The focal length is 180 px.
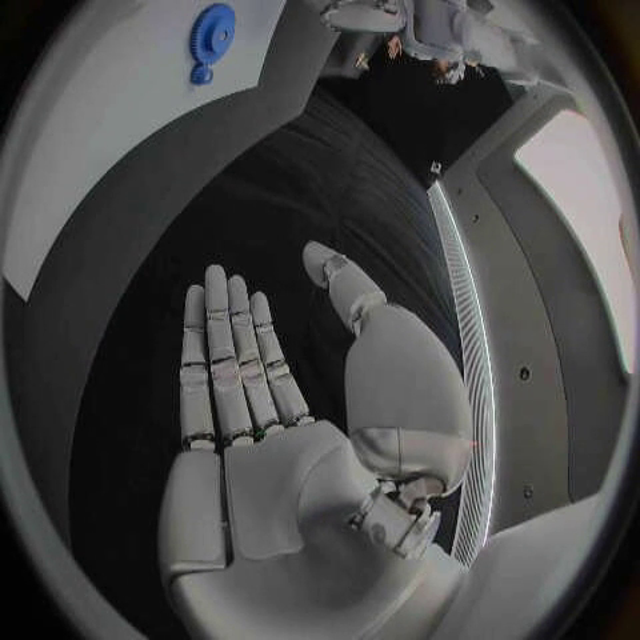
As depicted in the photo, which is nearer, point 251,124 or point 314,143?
point 251,124

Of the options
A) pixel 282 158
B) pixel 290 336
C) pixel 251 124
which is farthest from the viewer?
pixel 282 158

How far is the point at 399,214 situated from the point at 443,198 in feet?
5.99

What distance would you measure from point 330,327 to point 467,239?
2.66 metres

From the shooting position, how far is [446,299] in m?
1.62

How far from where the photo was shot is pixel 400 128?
196.5cm

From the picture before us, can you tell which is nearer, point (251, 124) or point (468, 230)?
point (251, 124)

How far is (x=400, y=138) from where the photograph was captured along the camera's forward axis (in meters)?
2.07

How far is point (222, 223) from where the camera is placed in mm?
581

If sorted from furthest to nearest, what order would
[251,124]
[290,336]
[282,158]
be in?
[282,158] → [290,336] → [251,124]

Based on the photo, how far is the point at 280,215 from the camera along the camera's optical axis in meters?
0.75

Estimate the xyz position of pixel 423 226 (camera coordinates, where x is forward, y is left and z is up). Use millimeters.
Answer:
(1810, -1289, 896)

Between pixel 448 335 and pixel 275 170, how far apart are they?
179.1 cm

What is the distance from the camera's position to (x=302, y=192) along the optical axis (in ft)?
2.87

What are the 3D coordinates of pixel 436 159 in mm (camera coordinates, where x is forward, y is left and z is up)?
(2185, -2074, 2197)

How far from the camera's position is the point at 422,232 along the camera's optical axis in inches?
67.39

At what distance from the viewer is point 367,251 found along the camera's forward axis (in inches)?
40.84

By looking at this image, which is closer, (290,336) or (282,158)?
(290,336)

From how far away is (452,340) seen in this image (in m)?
1.48

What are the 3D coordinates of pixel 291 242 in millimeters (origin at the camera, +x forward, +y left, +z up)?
(744, 104, 268)

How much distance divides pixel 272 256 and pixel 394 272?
2.793 feet

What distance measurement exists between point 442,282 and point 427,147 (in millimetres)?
2022

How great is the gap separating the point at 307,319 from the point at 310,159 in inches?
35.87
